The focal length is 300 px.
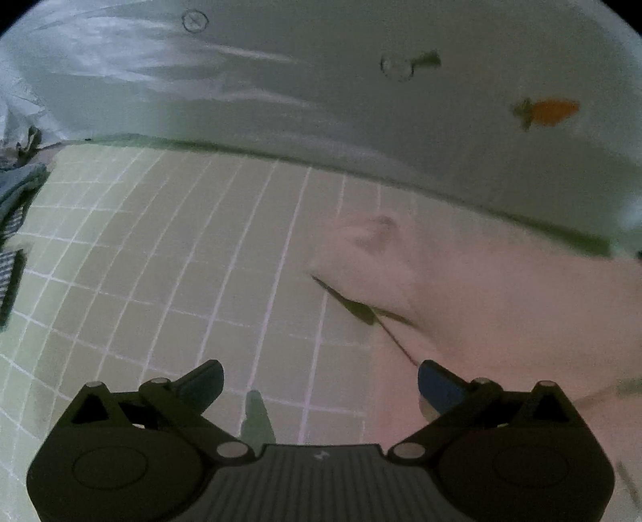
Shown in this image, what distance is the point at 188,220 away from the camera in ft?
0.806

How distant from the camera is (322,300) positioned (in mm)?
217

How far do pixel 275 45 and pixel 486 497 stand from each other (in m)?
0.288

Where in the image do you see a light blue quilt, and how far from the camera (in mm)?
(321, 100), 226 mm

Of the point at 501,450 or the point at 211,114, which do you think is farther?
the point at 211,114

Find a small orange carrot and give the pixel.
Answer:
[552,111]

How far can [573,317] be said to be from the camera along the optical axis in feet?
0.770

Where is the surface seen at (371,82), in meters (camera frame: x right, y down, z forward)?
(0.042, -0.173, 0.198)

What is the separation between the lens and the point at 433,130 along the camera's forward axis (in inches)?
8.90

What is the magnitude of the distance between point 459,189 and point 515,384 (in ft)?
0.672

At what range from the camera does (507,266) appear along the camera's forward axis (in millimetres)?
256

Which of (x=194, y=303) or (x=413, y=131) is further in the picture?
(x=413, y=131)

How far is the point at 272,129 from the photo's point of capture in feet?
0.871

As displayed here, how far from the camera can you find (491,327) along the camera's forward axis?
0.711 feet

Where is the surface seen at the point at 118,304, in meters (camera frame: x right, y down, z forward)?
(-0.159, 0.009, 0.197)

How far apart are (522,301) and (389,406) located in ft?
0.553

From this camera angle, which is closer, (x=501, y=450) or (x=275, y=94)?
(x=501, y=450)

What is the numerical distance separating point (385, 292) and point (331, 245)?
2.33 inches

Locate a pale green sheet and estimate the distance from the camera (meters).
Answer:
[169,257], 0.224 meters

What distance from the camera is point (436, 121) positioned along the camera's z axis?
21.6 cm
